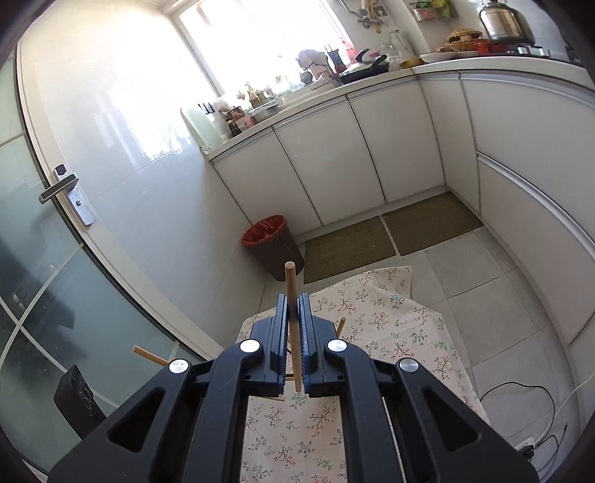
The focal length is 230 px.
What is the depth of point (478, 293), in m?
0.643
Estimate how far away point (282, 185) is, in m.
1.222
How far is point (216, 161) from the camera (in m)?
1.156
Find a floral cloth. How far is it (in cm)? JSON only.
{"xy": [391, 327], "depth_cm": 50.2}
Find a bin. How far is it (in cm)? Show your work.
Pixel: (273, 247)
Edge pixels: (257, 258), (294, 239)
Size in pixels = √((294 − 257)² + (258 − 239)²) = 42 px
Actual size ≈ 21.5 cm
Depth = focal length × actual size ÷ size in pixels = 230 × 21.5 ÷ 42 = 117.7 cm
